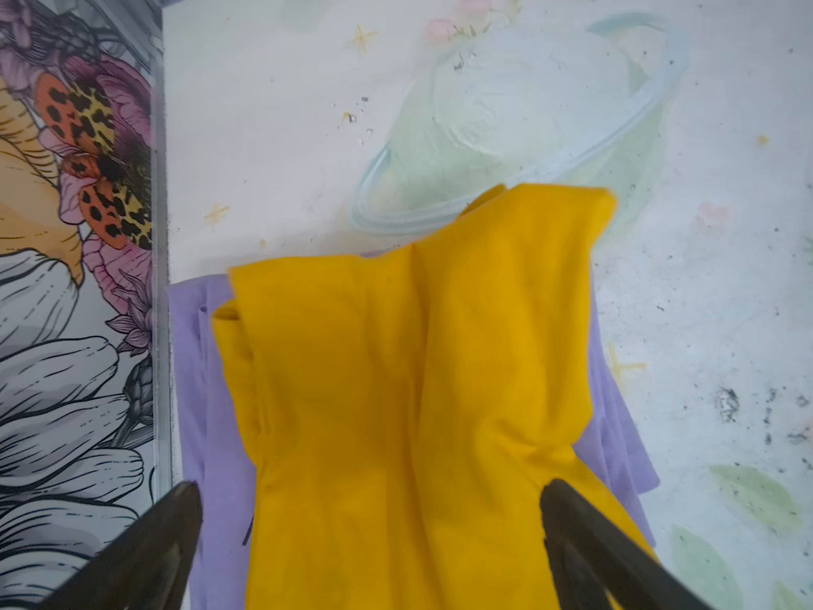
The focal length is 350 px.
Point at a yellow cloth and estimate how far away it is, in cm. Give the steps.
Position in the image: (407, 362)
Endpoints: (242, 437), (590, 400)
Size in the image = sqrt((590 - 242)**2 + (437 - 400)**2) = 350 px
Actual size ~ 17.8 cm
Distance = focal length * actual size / size in the image = 350 * 17.8 / 350 = 17.8 cm
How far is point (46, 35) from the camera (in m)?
0.29
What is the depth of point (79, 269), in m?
0.28
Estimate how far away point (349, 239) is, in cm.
27.6
